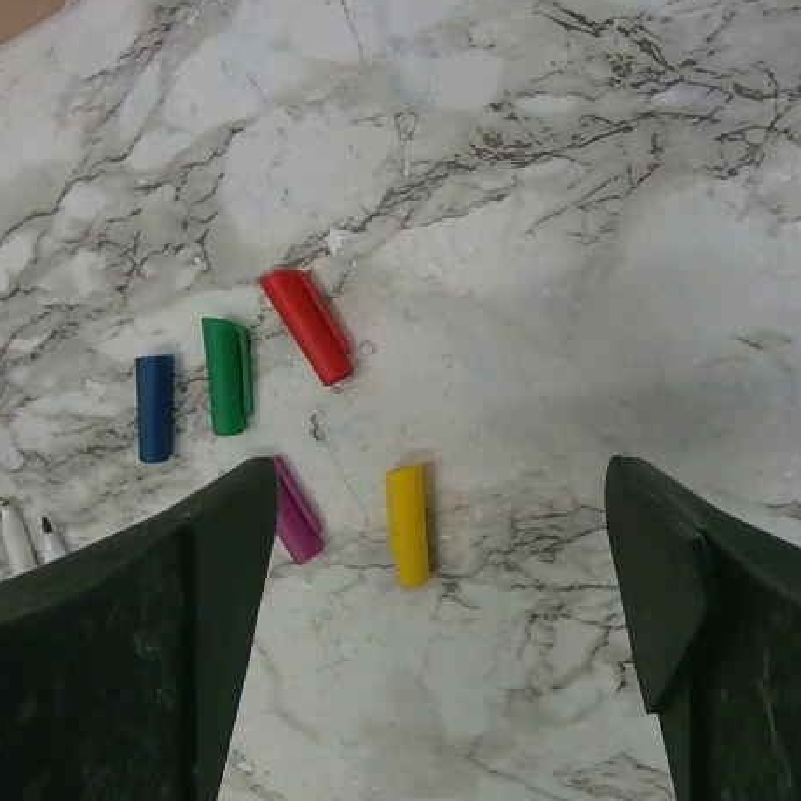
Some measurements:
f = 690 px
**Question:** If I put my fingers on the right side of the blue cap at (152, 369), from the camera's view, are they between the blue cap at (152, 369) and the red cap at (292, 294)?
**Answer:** yes

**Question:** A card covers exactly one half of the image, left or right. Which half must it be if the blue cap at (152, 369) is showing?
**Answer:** right

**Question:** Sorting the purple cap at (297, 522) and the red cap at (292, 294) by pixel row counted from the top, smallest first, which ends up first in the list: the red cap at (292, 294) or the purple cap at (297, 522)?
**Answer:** the red cap

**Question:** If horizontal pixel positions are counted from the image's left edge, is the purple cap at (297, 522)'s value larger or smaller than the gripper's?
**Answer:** smaller

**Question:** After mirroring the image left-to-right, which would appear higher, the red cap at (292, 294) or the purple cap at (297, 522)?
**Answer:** the red cap

